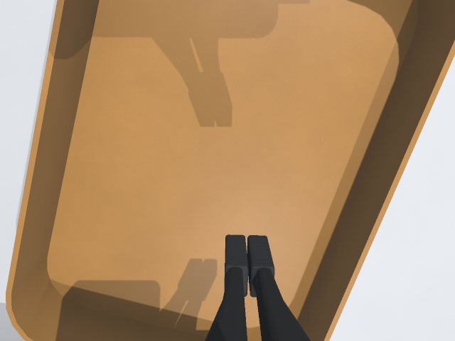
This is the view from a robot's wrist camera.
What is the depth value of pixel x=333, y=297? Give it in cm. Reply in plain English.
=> Its depth is about 23.5cm.
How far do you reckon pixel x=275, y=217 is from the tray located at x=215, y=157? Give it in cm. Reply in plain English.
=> Approximately 6.3cm.
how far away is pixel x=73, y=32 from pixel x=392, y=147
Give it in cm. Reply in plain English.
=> About 20.0cm apart.
